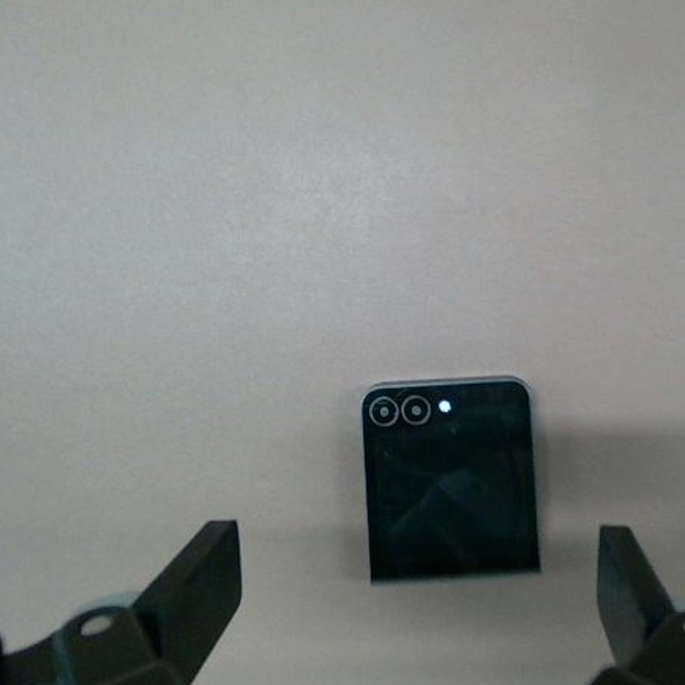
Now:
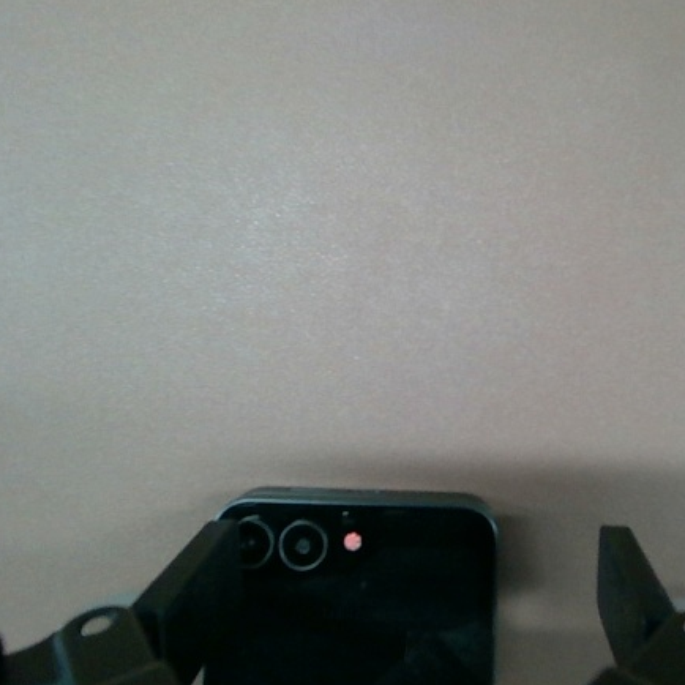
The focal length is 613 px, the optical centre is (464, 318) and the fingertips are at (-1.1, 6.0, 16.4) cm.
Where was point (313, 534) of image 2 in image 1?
[421, 403]
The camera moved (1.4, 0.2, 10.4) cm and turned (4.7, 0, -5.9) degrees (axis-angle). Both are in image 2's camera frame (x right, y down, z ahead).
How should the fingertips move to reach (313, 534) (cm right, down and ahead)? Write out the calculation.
In image 1: (421, 403)
Lens distortion: small
Without the rotation = (421, 403) rotated by (-4.7, 0, 5.9) degrees = (409, 450)
Shift in x = 409 - 313 = 96 px
Pixels from centre = 409 - 464 = -55 px
Depth = (focal length * move right - pixels from centre * move ahead) / shift = (613 * 1.4 - (-55) * 10.4) / 96 = (858.2 - (-572)) / 96 = 1430.2 / 96 = 14.9 cm
Right of the camera = (x - centre x) * depth / focal length = (313 - 464) * 14.9 / 613 = -3.7 cm
Down from the camera = (y - centre y) * depth / focal length = (534 - 318) * 14.9 / 613 = 5.3 cm
From the fingertips = (right, down, depth) - fingertips = (-3.7, 5.3, 14.9) - (-1.1, 6.0, 16.4) = (-2.6, -0.7, -1.5) cm
Between the fingers? maybe
